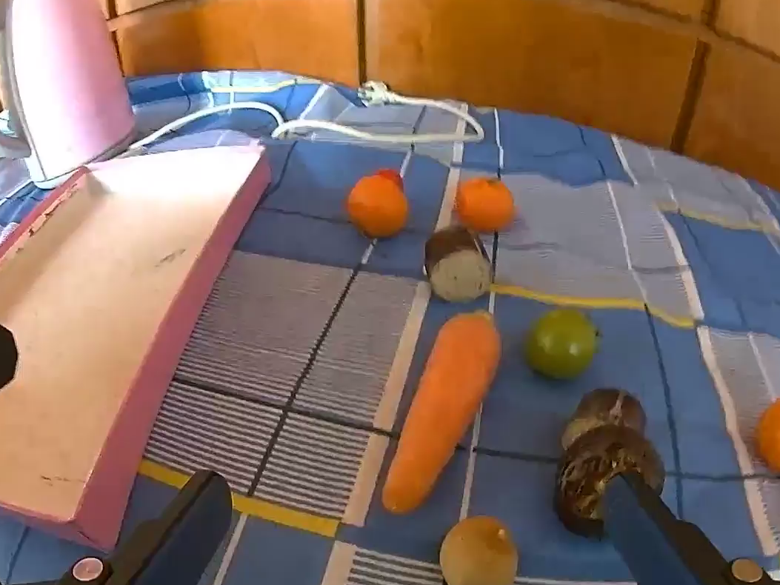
<question>width of the green fruit at x=564, y=339?
A: 15 mm B: 30 mm C: 61 mm</question>
<answer>B: 30 mm</answer>
<question>Would the carrot make it through a 40 mm-wide passage?
A: Yes B: No</question>
<answer>A: Yes</answer>
<question>Which of the green fruit at x=564, y=339 or the pink kettle is the shorter distance from the camera?
A: the green fruit B: the pink kettle</question>
<answer>A: the green fruit</answer>
